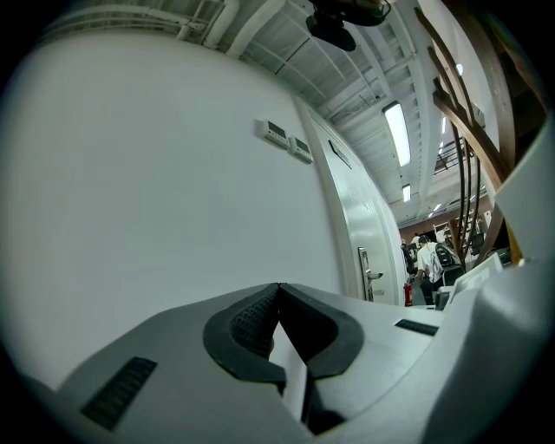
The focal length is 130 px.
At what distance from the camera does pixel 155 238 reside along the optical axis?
0.408 feet

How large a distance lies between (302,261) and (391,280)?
3.936 ft

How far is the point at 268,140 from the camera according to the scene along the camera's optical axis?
33.0cm

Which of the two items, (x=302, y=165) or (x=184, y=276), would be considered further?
(x=302, y=165)

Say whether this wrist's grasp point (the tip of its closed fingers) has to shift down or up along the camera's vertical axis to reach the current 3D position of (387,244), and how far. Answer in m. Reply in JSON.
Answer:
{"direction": "down", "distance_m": 0.176}

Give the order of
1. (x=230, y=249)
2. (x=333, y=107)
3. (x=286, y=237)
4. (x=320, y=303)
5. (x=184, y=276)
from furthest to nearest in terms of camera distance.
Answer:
(x=333, y=107) > (x=286, y=237) > (x=230, y=249) > (x=184, y=276) > (x=320, y=303)

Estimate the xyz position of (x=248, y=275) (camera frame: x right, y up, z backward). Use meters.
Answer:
(-0.043, -0.081, -0.185)

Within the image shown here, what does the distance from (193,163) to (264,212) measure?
0.148 metres

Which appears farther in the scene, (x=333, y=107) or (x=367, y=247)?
(x=333, y=107)

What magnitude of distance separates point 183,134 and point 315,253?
36.8 centimetres

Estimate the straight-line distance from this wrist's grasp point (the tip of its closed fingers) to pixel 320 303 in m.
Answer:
0.043

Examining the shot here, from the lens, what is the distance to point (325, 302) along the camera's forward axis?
0.072m

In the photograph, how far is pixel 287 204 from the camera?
0.957 ft

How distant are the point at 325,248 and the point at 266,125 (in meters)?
0.386

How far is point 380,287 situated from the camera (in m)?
0.605

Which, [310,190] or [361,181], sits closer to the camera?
[310,190]

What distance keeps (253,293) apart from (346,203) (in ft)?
1.973

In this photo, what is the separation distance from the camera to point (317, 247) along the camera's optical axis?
1.029ft

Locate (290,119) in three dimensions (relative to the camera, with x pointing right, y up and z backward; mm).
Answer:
(56, 451, -490)

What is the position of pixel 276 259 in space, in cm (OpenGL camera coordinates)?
(-0.2, -6.8, -22.5)

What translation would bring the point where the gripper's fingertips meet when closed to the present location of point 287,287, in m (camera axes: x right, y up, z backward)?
(0.000, 0.002, 0.015)

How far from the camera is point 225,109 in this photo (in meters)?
0.264

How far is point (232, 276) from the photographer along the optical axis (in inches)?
6.72

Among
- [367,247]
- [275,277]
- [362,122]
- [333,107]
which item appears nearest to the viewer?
[275,277]

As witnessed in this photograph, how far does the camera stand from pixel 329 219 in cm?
39.7

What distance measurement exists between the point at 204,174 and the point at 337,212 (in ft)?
1.305

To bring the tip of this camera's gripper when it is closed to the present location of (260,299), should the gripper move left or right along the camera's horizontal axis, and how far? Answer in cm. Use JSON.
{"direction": "left", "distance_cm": 1.9}
